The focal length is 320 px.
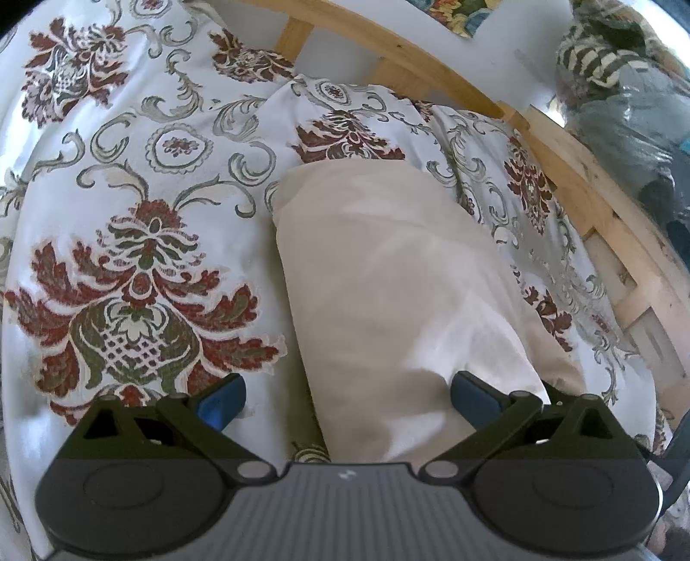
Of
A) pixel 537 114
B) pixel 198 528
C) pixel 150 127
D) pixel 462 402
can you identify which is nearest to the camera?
pixel 198 528

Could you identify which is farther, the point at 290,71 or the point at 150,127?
the point at 290,71

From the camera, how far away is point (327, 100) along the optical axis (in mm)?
418

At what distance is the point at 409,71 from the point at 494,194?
307 millimetres

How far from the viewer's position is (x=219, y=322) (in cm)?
18.2

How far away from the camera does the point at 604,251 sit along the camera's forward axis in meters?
0.463

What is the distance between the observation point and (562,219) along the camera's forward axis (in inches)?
20.22

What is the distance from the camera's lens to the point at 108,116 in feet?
0.683

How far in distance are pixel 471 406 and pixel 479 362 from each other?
1.65 inches

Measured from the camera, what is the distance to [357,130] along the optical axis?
0.382 metres

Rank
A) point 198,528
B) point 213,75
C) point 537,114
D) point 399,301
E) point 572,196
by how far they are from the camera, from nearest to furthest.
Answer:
1. point 198,528
2. point 399,301
3. point 213,75
4. point 572,196
5. point 537,114

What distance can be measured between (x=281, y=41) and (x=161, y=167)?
383 mm

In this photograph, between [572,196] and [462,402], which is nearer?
[462,402]

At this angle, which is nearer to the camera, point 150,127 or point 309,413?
point 309,413

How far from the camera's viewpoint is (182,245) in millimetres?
203

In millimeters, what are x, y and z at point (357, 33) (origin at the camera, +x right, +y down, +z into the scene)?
(18, -474, 421)

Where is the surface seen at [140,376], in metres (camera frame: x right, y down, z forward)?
(-0.105, 0.039, 0.135)

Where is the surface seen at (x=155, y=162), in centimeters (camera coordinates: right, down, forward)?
(-16.8, -12.0, 22.4)

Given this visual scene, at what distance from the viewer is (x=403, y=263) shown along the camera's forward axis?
171 millimetres

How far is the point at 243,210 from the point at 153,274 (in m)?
0.101

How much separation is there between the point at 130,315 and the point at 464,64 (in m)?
0.784

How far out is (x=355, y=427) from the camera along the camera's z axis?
5.36 inches

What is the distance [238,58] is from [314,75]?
160 millimetres
